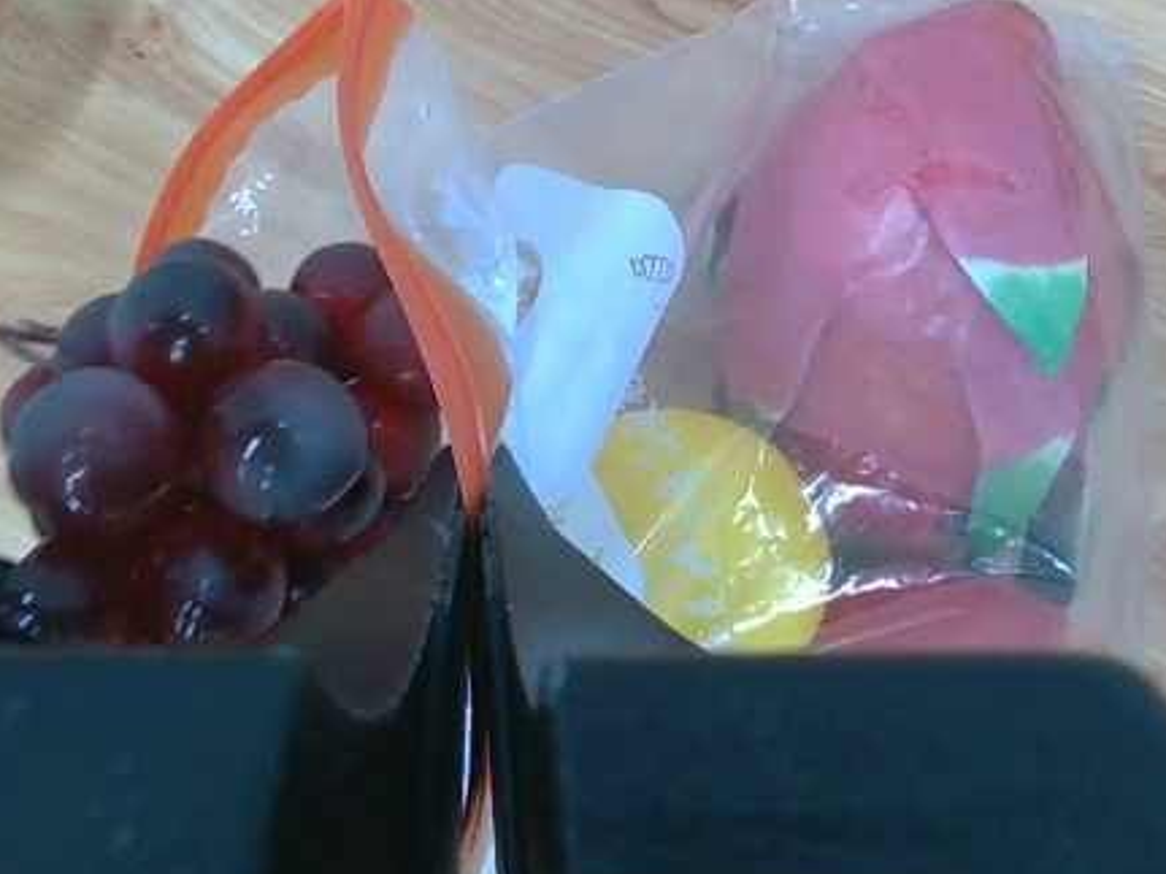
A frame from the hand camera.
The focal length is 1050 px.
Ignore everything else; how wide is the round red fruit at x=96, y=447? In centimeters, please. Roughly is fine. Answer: 2 cm wide.
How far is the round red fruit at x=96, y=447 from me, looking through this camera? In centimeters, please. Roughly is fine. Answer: Depth: 12 cm.
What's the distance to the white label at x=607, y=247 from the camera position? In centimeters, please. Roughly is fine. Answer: Somewhere near 17 cm.
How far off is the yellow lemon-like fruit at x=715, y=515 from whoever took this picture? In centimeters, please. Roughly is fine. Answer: 22 cm, roughly.
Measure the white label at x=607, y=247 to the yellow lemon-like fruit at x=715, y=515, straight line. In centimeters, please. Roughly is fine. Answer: Roughly 8 cm.
